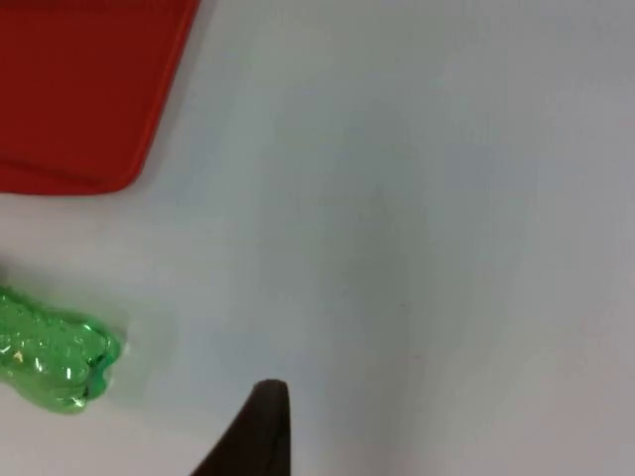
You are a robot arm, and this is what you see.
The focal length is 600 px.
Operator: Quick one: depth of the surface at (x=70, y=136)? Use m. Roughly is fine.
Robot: About 0.45 meters.
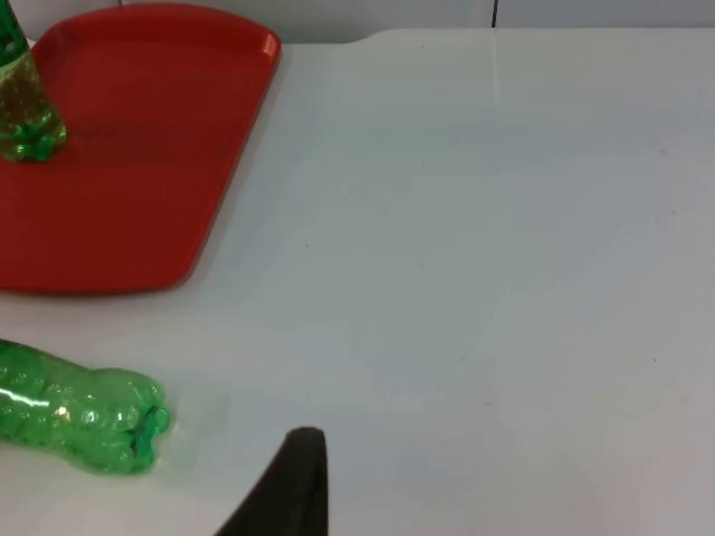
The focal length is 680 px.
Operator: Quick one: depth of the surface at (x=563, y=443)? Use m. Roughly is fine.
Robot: About 0.42 meters.
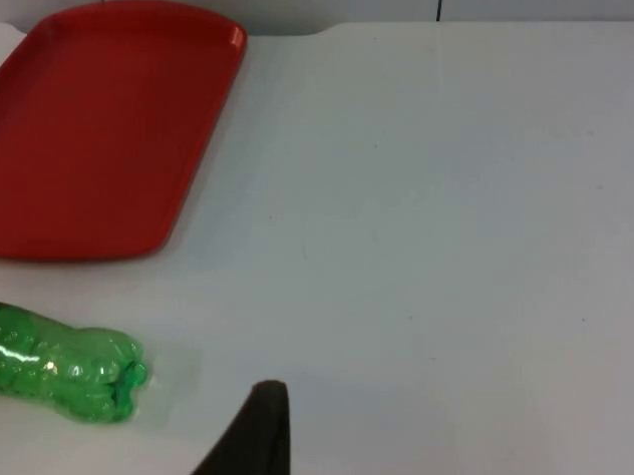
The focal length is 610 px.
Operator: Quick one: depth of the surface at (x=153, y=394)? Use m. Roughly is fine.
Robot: About 0.42 meters.
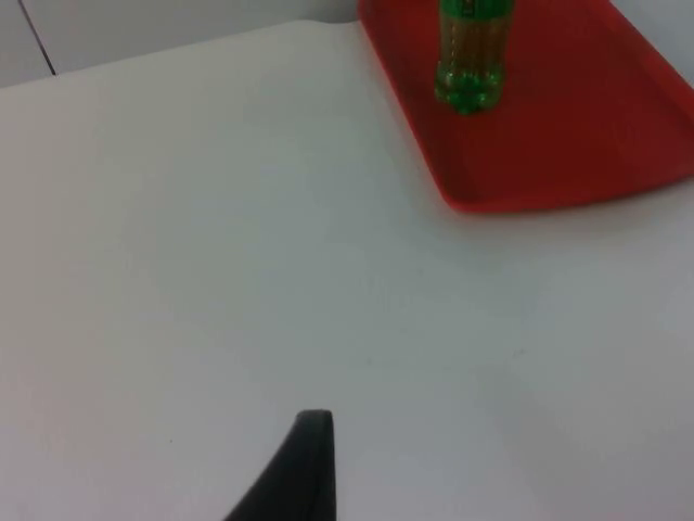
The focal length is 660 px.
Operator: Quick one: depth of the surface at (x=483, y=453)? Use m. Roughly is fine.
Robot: About 0.41 meters.
